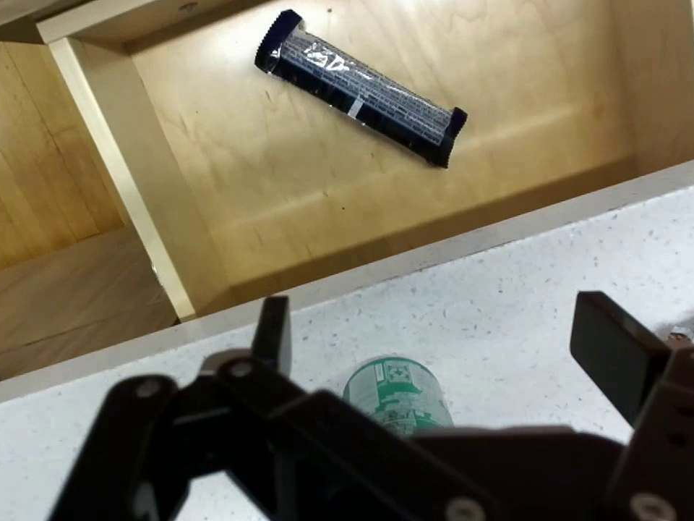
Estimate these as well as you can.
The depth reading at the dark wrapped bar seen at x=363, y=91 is 37 centimeters.
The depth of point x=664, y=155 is 38 centimeters.
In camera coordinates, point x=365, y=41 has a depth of 39 centimeters.
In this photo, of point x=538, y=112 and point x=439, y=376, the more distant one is point x=538, y=112.
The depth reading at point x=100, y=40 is 33 centimeters.
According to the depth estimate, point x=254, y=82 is 39 centimeters from the camera.
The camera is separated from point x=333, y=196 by 42 centimeters.
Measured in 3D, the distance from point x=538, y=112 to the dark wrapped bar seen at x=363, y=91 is 14 centimeters.
